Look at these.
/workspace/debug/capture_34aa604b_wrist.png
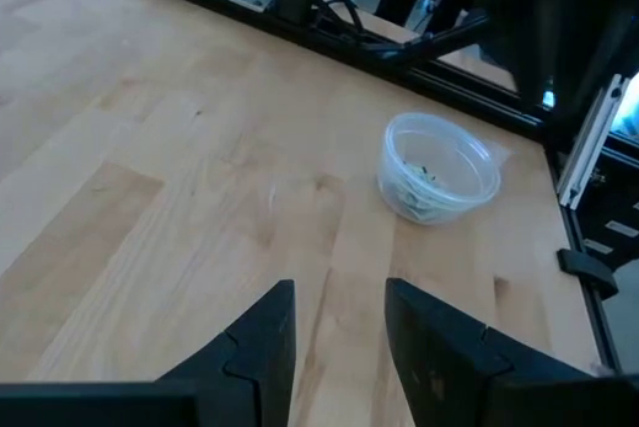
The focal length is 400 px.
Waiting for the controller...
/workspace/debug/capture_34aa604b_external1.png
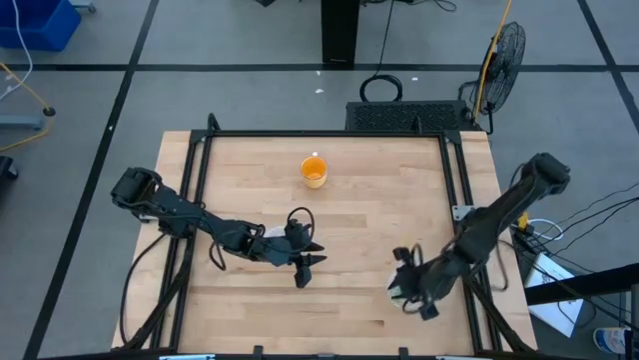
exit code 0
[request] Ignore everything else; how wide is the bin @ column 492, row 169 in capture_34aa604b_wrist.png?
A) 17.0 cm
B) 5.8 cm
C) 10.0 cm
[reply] C
